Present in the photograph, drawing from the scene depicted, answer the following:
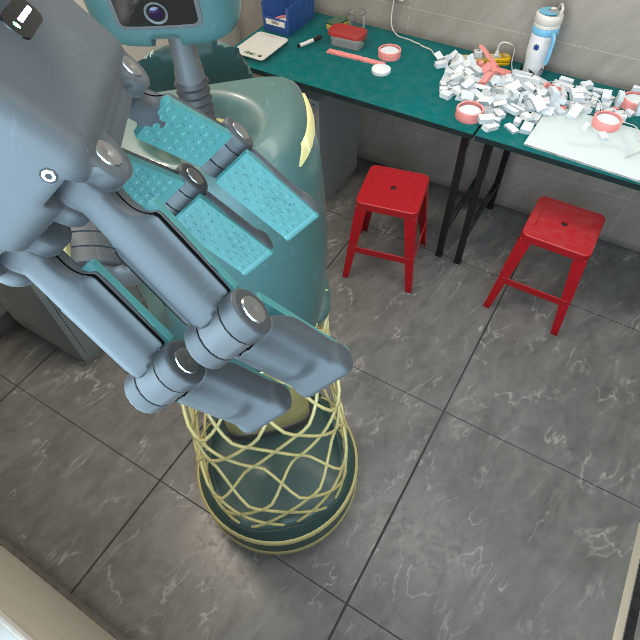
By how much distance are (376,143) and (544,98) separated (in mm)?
1124

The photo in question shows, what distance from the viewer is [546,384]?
2.16m

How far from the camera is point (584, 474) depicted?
1.93 m

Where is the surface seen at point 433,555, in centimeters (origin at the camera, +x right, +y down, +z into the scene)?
(38.6, 80.2, 177.1)

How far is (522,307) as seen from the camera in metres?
2.40

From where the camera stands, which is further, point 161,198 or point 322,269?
point 322,269

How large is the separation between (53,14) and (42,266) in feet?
0.23

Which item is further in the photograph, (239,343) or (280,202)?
(280,202)

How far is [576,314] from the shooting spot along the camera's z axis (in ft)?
7.77

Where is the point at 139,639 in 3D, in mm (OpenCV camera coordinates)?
(-570, 1008, 1642)

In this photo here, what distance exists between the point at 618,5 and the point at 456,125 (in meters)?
0.73

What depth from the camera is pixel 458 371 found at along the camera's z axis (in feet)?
7.22

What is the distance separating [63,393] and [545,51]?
7.920 feet

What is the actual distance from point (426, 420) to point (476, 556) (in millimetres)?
516

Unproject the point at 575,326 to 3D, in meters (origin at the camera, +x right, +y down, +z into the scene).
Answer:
(1.143, 0.029, 2.328)

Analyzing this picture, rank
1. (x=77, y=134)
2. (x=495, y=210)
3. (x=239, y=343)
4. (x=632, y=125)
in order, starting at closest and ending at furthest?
(x=77, y=134) → (x=239, y=343) → (x=632, y=125) → (x=495, y=210)

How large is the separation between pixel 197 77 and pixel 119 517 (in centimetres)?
167.9

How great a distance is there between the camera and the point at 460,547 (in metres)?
1.78

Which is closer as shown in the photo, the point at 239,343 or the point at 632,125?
the point at 239,343

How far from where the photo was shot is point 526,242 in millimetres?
2074

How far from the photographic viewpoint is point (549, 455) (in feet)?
6.47

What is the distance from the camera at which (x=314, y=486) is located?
1.70 meters

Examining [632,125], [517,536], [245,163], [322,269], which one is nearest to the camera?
[245,163]
